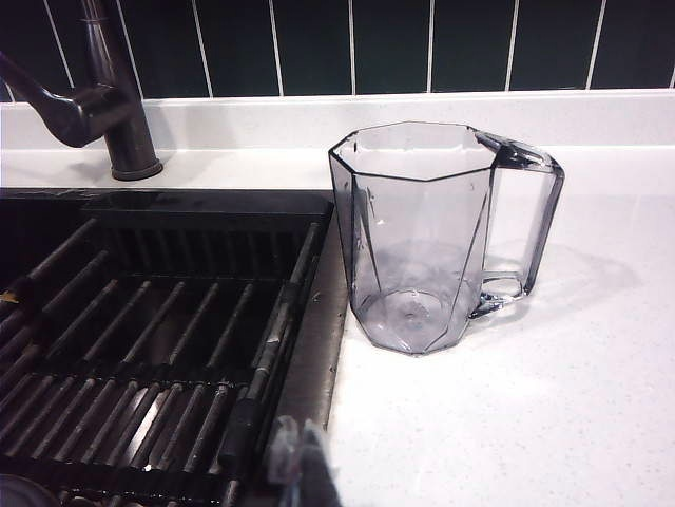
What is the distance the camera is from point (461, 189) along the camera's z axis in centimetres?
19.5

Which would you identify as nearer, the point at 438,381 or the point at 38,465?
the point at 438,381

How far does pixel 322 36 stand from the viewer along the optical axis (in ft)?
1.568

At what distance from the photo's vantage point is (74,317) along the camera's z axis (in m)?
0.381

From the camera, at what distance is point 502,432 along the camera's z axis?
21.0 centimetres

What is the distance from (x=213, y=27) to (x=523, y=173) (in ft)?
1.105

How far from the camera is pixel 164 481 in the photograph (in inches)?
10.14

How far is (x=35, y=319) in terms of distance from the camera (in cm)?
34.0

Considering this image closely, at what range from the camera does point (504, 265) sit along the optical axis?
31.9 cm

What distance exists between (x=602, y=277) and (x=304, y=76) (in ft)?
1.133

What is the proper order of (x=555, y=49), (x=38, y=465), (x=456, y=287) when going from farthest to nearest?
1. (x=555, y=49)
2. (x=38, y=465)
3. (x=456, y=287)

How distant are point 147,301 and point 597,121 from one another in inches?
18.07

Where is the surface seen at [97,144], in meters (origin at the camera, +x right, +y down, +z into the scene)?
(-0.279, -0.122, 0.547)

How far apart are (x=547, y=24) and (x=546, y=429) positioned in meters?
0.391

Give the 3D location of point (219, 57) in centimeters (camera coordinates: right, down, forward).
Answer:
(-12.8, -20.1, 49.9)

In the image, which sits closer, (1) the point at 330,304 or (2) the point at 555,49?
(1) the point at 330,304

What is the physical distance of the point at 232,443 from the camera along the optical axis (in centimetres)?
20.8
